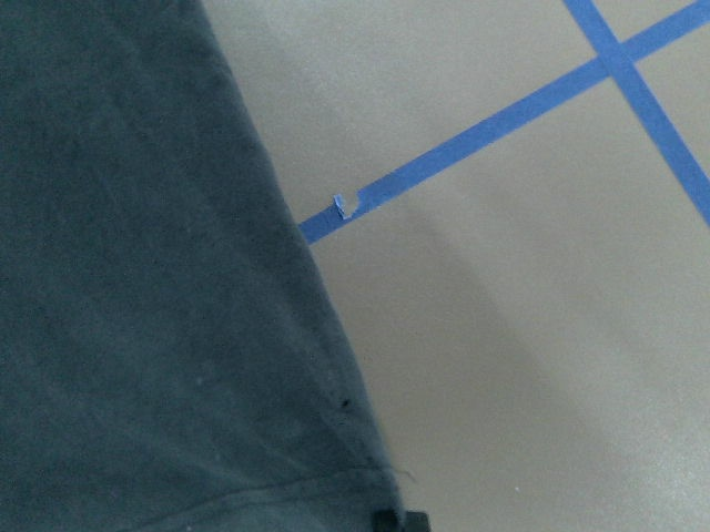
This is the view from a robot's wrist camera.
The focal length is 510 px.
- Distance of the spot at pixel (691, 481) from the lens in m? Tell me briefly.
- About 0.195 m from the camera.
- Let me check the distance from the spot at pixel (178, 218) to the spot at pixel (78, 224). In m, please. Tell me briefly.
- Just about 0.043 m.
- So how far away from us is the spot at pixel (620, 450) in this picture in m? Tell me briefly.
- It's 0.198 m away.
